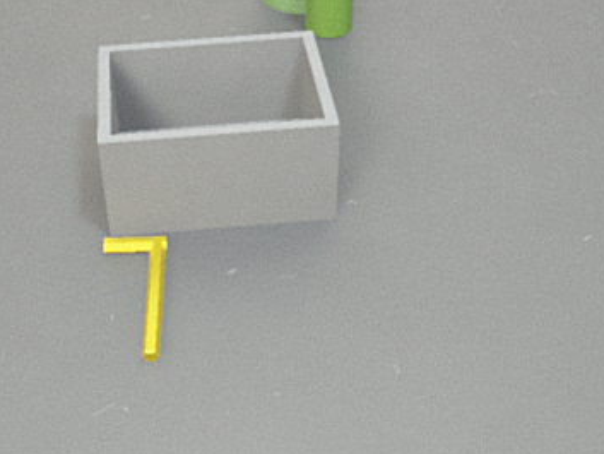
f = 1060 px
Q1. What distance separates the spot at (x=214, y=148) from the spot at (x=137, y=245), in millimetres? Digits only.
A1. 50

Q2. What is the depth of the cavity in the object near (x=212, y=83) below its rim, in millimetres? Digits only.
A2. 42

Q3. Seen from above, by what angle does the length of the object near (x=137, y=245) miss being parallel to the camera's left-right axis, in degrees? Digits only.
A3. 87

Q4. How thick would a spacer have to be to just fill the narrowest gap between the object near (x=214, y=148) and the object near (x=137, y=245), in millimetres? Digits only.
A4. 6

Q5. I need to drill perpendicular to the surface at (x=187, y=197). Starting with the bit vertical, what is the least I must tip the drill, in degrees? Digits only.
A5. 90

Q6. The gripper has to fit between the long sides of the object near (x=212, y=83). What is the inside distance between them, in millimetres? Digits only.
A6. 63

